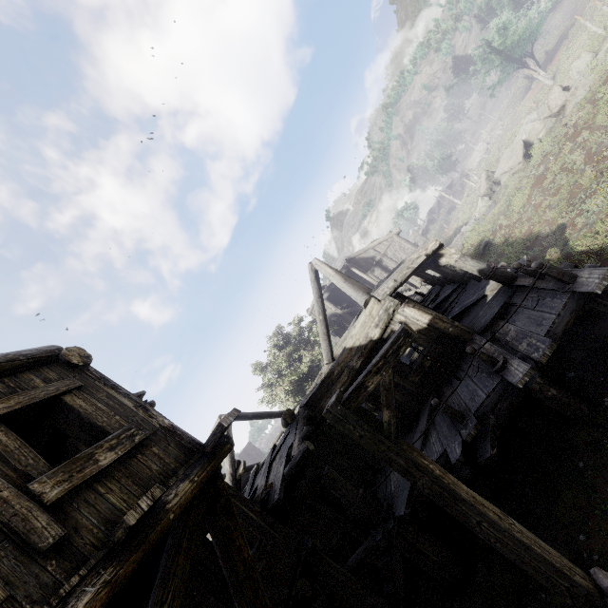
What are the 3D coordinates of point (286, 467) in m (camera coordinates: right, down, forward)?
(-0.47, 4.39, 8.14)

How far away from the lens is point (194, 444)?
4.47m

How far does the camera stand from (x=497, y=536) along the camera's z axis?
3457 millimetres

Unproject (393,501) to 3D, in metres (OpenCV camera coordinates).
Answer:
(2.27, 4.98, 7.69)

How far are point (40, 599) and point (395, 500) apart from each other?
7.31 metres

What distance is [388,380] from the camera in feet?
11.6

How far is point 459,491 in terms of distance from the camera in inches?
140

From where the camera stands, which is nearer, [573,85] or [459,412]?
[459,412]

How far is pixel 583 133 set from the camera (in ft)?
43.3

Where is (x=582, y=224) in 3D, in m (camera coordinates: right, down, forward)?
(9.68, -2.75, 10.55)

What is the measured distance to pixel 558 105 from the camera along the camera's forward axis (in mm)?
20750

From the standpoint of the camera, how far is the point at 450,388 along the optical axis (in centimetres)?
847

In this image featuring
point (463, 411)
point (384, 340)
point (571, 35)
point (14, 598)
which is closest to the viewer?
point (14, 598)

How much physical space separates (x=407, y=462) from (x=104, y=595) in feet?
10.3

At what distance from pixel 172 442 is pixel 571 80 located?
32913 mm

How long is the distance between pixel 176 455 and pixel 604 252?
40.5 ft

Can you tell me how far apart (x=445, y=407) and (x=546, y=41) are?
256 ft

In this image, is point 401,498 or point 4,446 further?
point 401,498

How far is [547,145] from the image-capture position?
1602 centimetres

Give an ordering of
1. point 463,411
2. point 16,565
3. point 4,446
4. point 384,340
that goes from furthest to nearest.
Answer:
1. point 384,340
2. point 463,411
3. point 4,446
4. point 16,565

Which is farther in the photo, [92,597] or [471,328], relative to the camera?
[471,328]

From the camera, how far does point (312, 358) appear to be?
25844mm

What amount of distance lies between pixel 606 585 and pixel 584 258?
31.1ft
